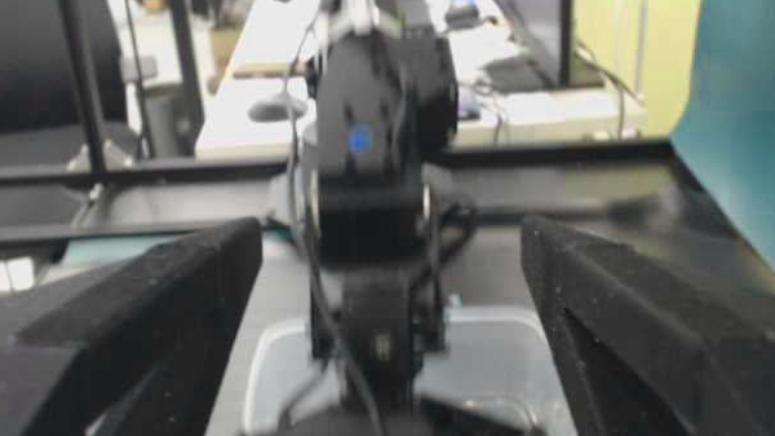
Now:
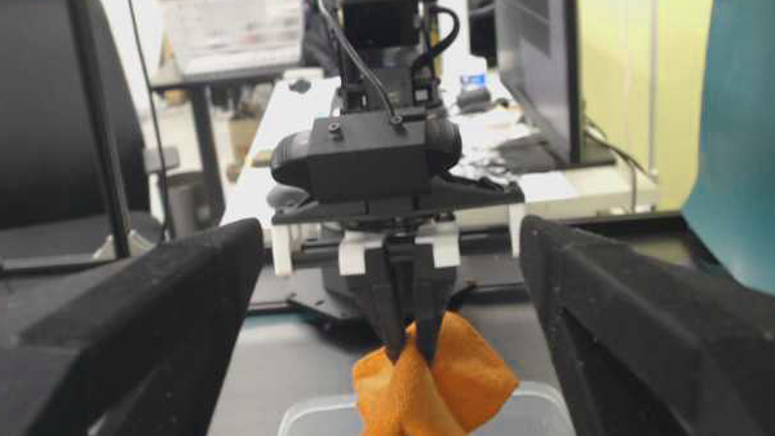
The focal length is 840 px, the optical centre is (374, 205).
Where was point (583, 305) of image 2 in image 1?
on the gripper
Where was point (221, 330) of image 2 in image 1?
on the gripper
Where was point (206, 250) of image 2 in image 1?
on the gripper
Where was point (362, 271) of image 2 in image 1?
moved
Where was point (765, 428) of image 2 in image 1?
on the gripper
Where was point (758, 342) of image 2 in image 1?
on the gripper
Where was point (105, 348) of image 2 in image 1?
on the gripper
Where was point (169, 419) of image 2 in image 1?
on the gripper
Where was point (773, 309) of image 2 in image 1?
on the gripper
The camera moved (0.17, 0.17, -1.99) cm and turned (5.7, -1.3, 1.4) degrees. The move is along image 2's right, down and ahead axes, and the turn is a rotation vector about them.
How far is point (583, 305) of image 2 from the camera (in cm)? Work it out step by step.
Same point in image 1: it moves with the camera, so can't triangulate
Estimated depth ≈ 13.4 cm
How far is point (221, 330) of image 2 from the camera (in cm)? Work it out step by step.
Same point in image 1: it moves with the camera, so can't triangulate
Estimated depth ≈ 14.7 cm
